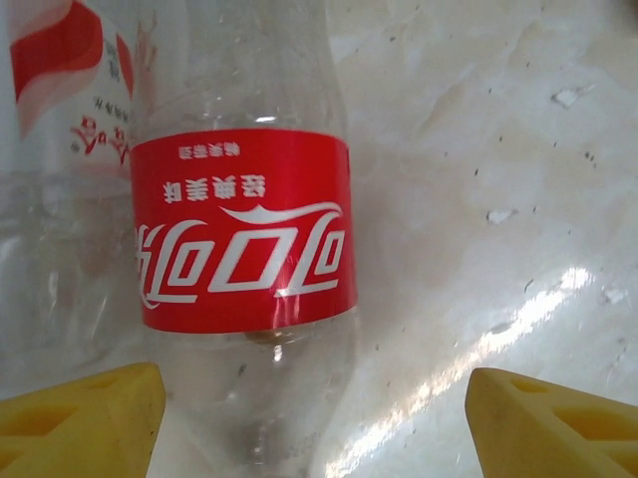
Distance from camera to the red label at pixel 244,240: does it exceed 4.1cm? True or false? True.
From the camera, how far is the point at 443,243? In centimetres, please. 14.9cm.
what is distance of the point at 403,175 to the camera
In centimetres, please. 14.8cm.
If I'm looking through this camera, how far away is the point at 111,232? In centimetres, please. 14.7cm.
